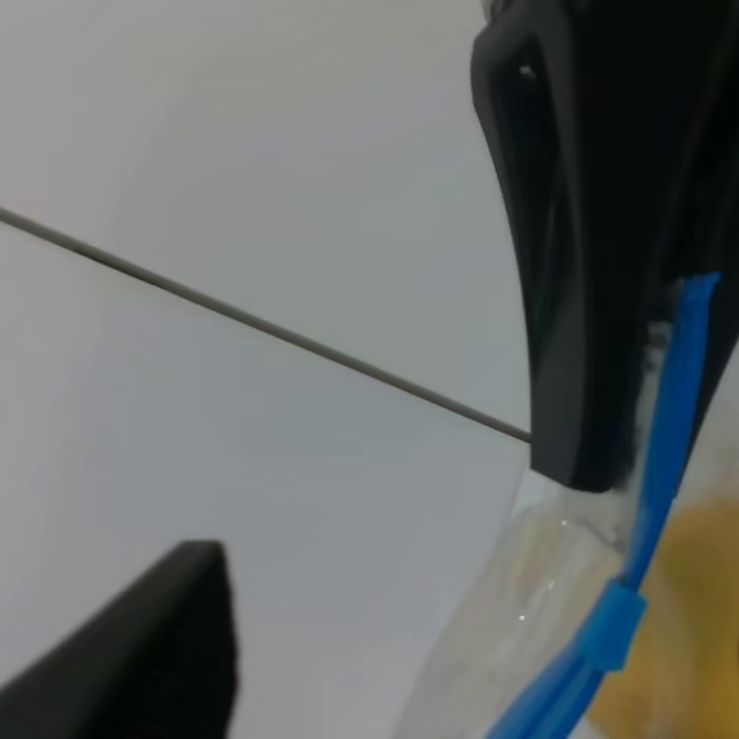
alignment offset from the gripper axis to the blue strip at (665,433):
0.027 m to the right, then 0.012 m up
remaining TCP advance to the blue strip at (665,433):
0.026 m
